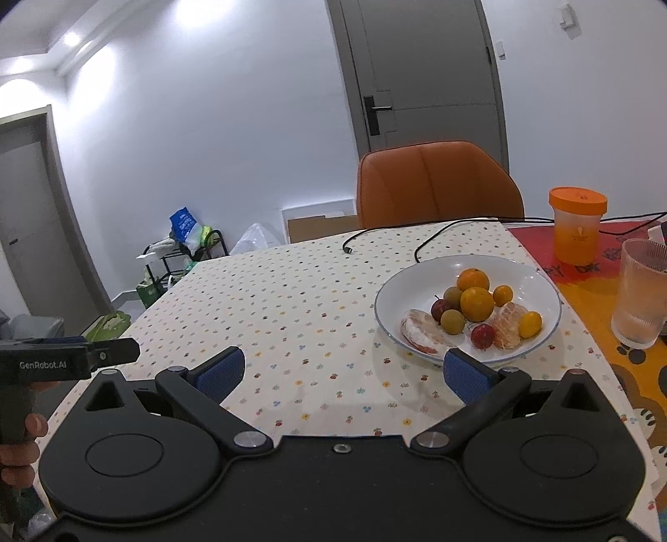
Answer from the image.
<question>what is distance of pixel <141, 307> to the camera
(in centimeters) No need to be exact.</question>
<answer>227 cm</answer>
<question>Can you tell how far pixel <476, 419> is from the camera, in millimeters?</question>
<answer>63 mm</answer>
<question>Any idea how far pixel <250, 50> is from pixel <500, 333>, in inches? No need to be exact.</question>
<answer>78 in</answer>
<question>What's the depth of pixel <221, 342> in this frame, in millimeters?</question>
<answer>396 mm</answer>
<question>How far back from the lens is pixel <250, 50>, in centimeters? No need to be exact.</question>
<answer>145 cm</answer>
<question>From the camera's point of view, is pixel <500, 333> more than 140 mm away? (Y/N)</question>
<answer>Y</answer>
